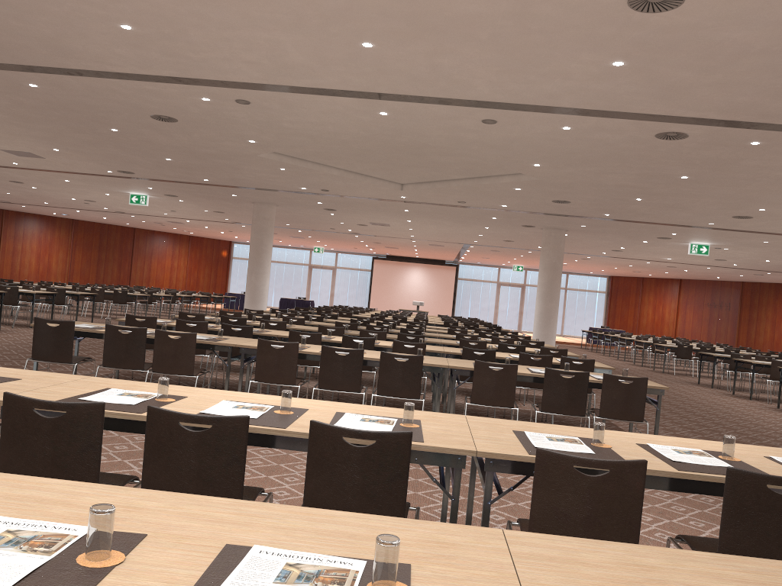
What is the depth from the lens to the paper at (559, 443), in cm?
341.4
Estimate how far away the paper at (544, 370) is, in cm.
743.8
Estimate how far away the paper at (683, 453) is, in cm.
340.0
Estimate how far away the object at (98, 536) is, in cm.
153.2
